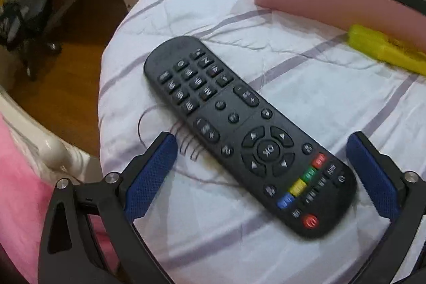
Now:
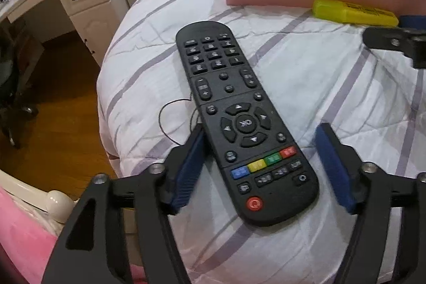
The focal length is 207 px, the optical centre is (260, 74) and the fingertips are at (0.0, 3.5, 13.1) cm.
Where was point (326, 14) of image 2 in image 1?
[360, 45]
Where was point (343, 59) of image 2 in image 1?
[362, 109]
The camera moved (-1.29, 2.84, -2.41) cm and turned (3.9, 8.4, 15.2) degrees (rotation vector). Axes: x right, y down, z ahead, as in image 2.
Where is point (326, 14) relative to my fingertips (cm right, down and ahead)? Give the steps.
In image 1: (360, 45)
Lens distortion: noticeable, but triangulation still works here
With the camera's turn undone = (360, 45) rotated by (-3.9, -8.4, -15.2) degrees = (316, 41)
Shift in y = 41 - 14 = 27 px
Pixels from centre = 41 - 74 = -33 px
Depth = (focal length * move down - pixels from centre * move ahead) / shift = (207 * 2.84 - (-33) * (-2.41)) / 27 = (587.88 - 79.53) / 27 = 508.35 / 27 = 18.8 cm
Right of the camera: about 6.4 cm
Down from the camera: about -5.8 cm
Offset = (right, down, depth) - fingertips = (6.4, -5.8, 18.8) - (0.0, 3.5, 13.1) = (6.4, -9.3, 5.7) cm
Between the fingers? no
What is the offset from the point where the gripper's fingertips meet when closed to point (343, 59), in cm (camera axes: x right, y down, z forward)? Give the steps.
In image 1: (362, 109)
Lens distortion: noticeable, but triangulation still works here
With the camera's turn undone = (362, 109) rotated by (-3.9, -8.4, -15.2) degrees = (335, 98)
Shift in y = 98 - 59 = 39 px
Pixels from centre = 98 - 74 = 24 px
Depth = (focal length * move down - pixels from centre * move ahead) / shift = (207 * 2.84 - 24 * (-2.41)) / 39 = (587.88 - (-57.84)) / 39 = 645.72 / 39 = 16.6 cm
Right of the camera: about 7.1 cm
Down from the camera: about -1.2 cm
Offset = (right, down, depth) - fingertips = (7.1, -1.2, 16.6) - (0.0, 3.5, 13.1) = (7.1, -4.7, 3.5) cm
Between the fingers? no
